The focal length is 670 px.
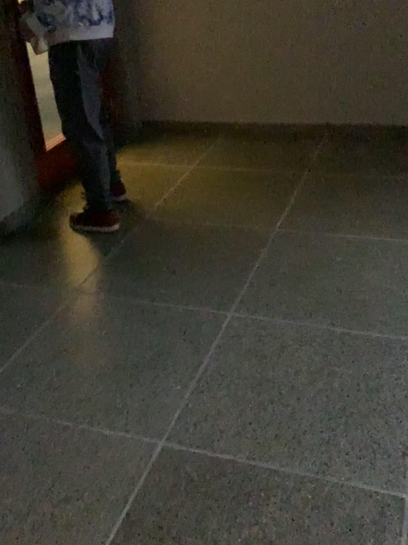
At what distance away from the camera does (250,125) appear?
14.4ft

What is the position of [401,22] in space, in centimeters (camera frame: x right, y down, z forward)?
(113, -143, 379)

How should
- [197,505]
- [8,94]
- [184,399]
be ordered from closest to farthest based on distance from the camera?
[197,505] < [184,399] < [8,94]

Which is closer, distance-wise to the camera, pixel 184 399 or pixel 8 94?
pixel 184 399

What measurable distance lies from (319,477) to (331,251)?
1273 millimetres

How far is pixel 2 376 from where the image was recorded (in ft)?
7.45

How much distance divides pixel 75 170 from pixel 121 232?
782 mm

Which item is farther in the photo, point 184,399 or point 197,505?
point 184,399

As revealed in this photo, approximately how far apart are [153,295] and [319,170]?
1512 millimetres

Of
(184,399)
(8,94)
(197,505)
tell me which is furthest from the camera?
(8,94)

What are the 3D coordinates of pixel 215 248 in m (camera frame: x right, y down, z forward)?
(0.05, -0.11, 2.99)

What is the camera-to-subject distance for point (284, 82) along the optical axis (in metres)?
4.18

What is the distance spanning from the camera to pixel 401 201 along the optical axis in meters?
3.29

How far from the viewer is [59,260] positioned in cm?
300

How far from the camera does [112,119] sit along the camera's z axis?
3.95 meters

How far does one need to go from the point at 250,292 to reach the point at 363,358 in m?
0.57

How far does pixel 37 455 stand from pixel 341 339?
3.51 feet

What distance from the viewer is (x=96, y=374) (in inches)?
88.8

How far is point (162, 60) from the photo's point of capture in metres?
4.37

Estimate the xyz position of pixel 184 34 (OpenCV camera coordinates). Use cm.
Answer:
(-12, -154, 424)

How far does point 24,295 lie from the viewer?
2.75 m

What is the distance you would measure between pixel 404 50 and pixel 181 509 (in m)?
3.09
